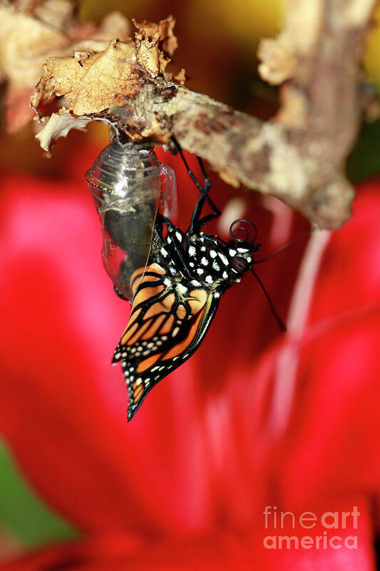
Query: camera to the curled dead leaf @ <60, 127> distance pls
[cm]
Result: 16.8
Query: how far apart the curled dead leaf @ <60, 127> and the monarch butterfly @ <165, 276>
[cm]
Result: 3.4
Query: How far is the point at <302, 487> located from the translucent pupal case @ <128, 205>, in cm?
Result: 11.1
Query: Estimate depth: the point at <247, 33>. [cm]
Result: 26.2
Query: Compared with the translucent pupal case @ <128, 205>, is the point at <347, 122> farther from the camera?
Result: No.
Query: Need depth of the point at <302, 487> from the camera. [cm]
Result: 25.3
